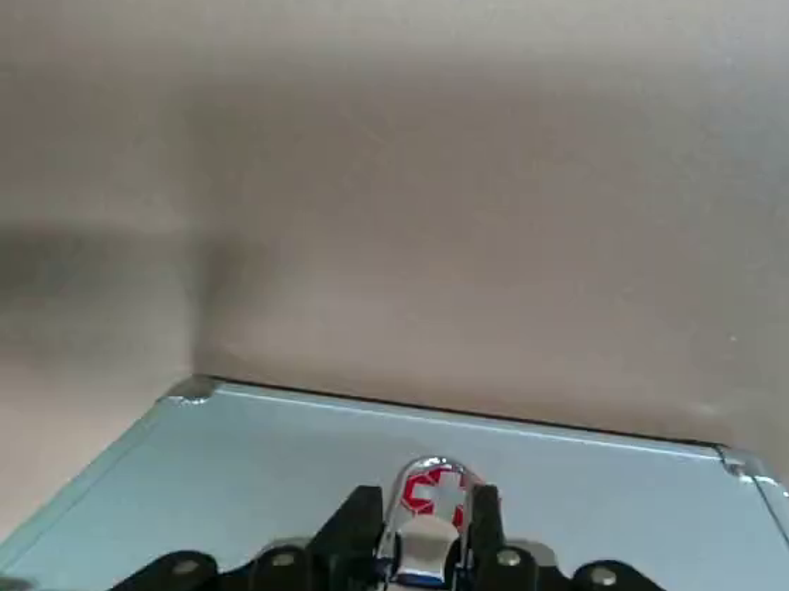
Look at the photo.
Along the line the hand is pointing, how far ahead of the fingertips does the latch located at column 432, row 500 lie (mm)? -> Around 16 mm to go.
